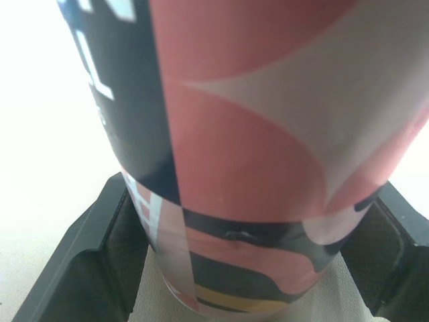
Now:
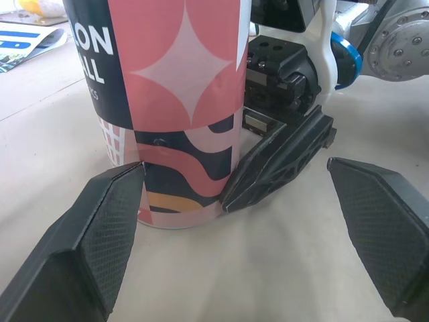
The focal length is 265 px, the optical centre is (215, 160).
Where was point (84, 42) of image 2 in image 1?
moved
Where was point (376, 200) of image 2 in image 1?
on the gripper
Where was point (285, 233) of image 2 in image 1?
out of view
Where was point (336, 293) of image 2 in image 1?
out of view
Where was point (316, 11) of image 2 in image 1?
out of view
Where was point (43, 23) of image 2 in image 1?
out of view
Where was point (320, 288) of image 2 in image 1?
out of view
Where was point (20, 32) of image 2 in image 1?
out of view
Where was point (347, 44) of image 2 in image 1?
out of view
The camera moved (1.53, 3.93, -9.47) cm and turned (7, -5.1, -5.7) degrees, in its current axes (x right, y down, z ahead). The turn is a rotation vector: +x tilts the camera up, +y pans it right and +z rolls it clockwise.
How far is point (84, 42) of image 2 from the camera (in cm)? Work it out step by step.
Match in image 1: it moved, so can't triangulate
Estimated depth ≈ 8.6 cm
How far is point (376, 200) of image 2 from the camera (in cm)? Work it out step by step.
Match in image 1: it moves with the camera, so can't triangulate
Estimated depth ≈ 7.2 cm
